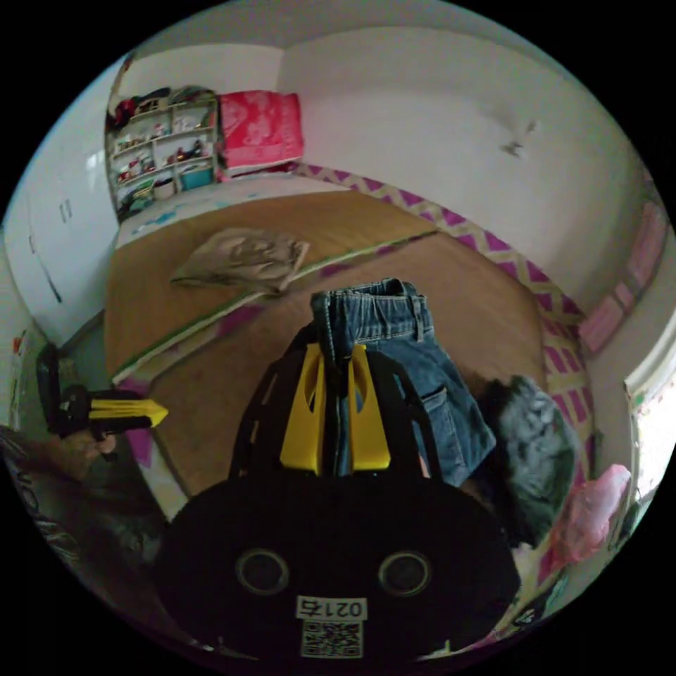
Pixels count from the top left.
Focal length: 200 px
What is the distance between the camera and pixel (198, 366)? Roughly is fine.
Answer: 43 centimeters
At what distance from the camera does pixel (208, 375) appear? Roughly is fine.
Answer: 42 centimeters
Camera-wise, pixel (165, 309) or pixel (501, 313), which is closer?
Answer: pixel (165, 309)
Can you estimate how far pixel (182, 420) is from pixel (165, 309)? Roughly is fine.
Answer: 39 centimeters
